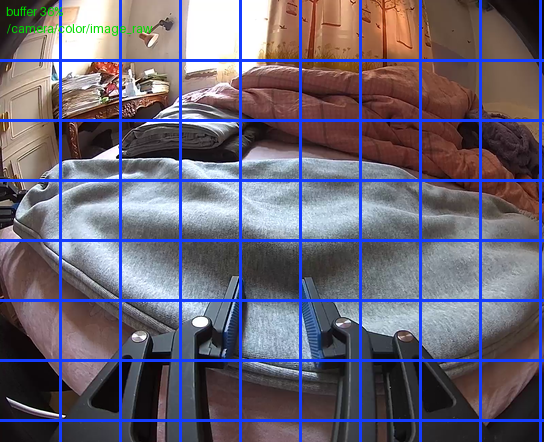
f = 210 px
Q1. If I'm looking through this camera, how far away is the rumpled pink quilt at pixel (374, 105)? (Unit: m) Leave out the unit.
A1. 0.397

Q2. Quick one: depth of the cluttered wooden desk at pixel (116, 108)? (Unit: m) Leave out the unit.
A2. 0.795

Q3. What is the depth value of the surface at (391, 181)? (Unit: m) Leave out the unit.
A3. 0.221

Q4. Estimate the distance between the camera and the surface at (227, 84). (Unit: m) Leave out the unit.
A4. 0.509

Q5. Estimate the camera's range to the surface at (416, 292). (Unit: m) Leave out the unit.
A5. 0.112

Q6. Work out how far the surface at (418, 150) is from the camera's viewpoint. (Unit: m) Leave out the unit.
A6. 0.393

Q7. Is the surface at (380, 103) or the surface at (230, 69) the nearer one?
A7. surface at (380, 103)

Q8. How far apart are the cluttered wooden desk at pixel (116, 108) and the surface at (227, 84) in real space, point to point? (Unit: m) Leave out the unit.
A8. 0.856

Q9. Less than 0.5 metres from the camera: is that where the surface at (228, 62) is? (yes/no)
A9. No.

